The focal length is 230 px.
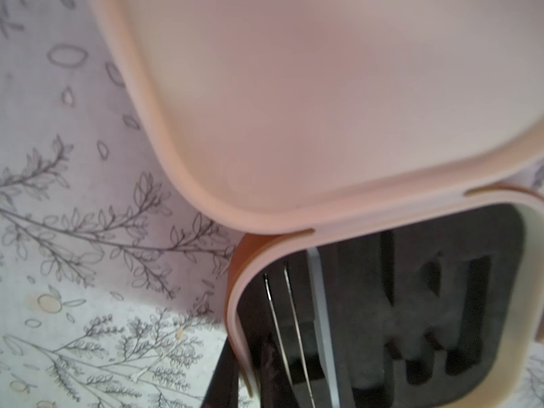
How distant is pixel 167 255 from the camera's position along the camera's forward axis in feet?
0.26

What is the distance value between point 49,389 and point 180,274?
93 millimetres

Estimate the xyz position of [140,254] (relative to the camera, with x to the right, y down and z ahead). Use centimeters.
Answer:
(-4.8, 1.7, 7.9)

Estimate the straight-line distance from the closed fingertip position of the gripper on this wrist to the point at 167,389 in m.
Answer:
0.06

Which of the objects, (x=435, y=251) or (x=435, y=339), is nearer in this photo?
(x=435, y=251)

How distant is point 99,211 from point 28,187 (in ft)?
0.07

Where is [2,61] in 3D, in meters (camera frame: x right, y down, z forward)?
(-0.071, -0.036, 0.055)

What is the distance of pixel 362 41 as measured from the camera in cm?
5.7

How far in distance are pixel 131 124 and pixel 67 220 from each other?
4.0 cm

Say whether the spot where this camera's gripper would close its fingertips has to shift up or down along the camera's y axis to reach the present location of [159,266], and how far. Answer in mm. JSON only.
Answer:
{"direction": "up", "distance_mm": 31}

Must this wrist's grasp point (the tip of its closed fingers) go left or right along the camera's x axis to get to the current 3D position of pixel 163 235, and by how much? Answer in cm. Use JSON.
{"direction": "left", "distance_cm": 3.0}

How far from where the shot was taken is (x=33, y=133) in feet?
0.20

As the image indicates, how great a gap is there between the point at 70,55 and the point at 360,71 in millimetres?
75

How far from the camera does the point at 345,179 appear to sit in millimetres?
68

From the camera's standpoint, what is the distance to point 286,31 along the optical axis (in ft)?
0.18

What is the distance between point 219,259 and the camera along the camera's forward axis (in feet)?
0.27

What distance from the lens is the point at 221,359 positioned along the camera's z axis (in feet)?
0.23

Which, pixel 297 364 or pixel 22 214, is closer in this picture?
pixel 22 214

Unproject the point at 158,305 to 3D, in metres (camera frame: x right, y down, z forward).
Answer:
(-0.047, 0.039, 0.088)

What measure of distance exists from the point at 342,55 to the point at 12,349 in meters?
0.16

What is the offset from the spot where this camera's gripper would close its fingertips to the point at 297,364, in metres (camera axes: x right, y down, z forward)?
(0.019, 0.011, 0.003)

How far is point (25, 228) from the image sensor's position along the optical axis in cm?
7.1

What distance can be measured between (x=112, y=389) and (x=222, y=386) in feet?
0.28

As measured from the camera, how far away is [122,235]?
7.6 centimetres
